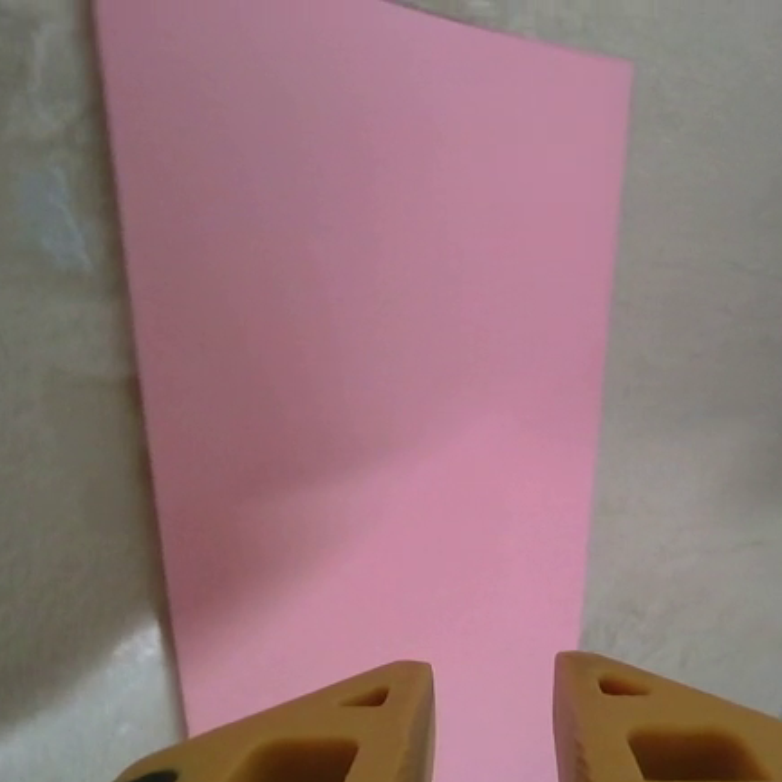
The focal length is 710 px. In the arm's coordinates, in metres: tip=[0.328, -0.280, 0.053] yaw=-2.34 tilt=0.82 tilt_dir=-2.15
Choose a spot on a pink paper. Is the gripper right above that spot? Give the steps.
Pink paper: pixel (371, 188)
Where the gripper would land: (333, 587)
Gap right in the picture: about 0.010 m
Gap up in the picture: about 0.063 m
Picture right, in the arm's axes = (cos(yaw), sin(yaw)) = (cos(-2.34), sin(-2.34)) = (-0.696, -0.718)
Picture up, in the arm's axes = (-sin(yaw), cos(yaw)) = (0.718, -0.696)
Move = gap right * picture right + gap up * picture up = 0.010 * (-0.696, -0.718) + 0.063 * (0.718, -0.696) = (0.038, -0.051) m
New position = tip + move = (0.328, -0.280) + (0.038, -0.051) = (0.366, -0.331) m
Distance to move = sqrt(0.038^2 + (-0.051)^2) = 0.064 m
Lined up (within 0.02 m)? 0.064 >= 0.02, so no
